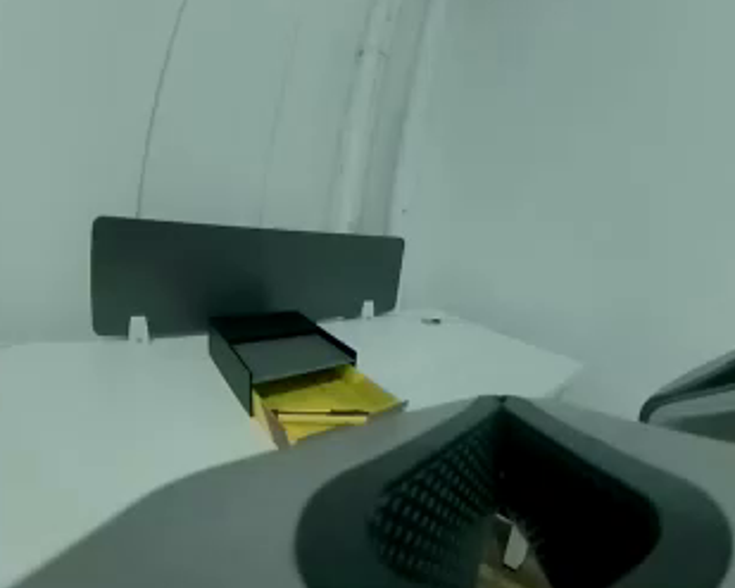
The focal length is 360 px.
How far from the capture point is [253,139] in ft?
3.014

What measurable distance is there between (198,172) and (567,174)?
1020 millimetres

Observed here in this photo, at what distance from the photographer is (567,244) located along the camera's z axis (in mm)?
949

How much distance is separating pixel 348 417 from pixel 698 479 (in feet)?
1.907

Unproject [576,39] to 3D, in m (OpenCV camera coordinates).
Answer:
(0.627, -0.826, 0.831)

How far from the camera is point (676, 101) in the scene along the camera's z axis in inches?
25.41

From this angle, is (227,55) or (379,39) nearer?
(227,55)

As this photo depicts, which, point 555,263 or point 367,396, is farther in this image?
point 555,263

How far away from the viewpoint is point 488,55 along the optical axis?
3.519 feet

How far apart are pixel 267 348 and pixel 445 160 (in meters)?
0.915

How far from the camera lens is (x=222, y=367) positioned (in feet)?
2.353

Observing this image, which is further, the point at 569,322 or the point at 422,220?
the point at 422,220

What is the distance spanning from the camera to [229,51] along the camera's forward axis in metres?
0.804

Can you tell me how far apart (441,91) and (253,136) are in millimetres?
704

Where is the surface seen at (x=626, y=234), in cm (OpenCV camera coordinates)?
(71.2, -14.7, 81.4)

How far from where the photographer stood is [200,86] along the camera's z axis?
2.637 feet

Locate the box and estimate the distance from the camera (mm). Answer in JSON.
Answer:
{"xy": [281, 351], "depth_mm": 716}

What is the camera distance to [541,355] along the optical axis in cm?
95.5
